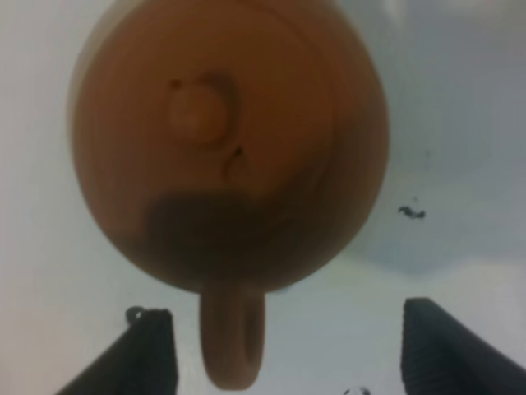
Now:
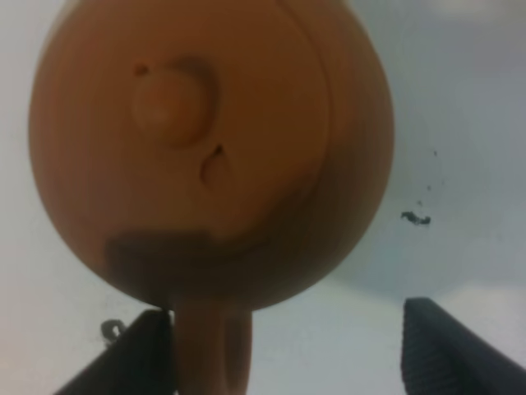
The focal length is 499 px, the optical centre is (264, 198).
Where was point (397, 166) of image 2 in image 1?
[394, 165]
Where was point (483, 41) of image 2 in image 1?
[471, 51]
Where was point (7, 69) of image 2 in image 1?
[42, 80]
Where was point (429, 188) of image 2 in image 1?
[423, 184]
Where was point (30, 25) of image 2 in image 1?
[63, 40]
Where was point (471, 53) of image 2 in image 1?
[460, 62]
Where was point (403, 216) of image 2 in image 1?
[400, 210]
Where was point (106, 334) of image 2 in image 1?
[130, 319]
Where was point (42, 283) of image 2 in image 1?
[73, 273]
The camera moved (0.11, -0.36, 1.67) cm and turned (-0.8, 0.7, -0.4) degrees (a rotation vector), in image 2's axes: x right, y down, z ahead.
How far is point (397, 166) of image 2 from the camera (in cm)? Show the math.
In image 1: (394, 165)
Lens distortion: small
Corrected for the turn = (394, 165) rotated by (0.8, -0.7, 0.4) degrees = (388, 159)
Parallax in x = 388 - 397 = -9 px, too small to triangulate
Depth by eye ~ 16.2 cm
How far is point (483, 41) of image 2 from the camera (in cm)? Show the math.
In image 1: (471, 51)
Lens distortion: small
Corrected for the turn = (471, 51) rotated by (0.8, -0.7, 0.4) degrees = (466, 46)
Parallax in x = 466 - 483 = -17 px
Pixels from centre = 466 - 264 = 202 px
Depth = (focal length * move right - pixels from centre * move ahead) / parallax = (499 * 0.11 - 202 * 1.67) / (-17) = (54.89 - 337.34) / (-17) = -282.45 / (-17) = 16.6 cm
